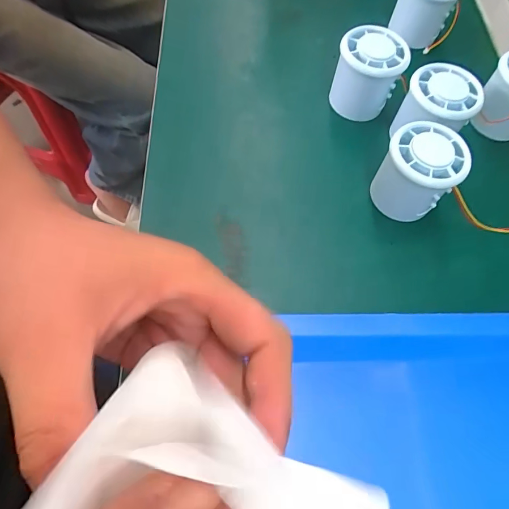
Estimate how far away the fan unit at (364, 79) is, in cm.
35.0
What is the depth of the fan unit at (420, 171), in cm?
30.9
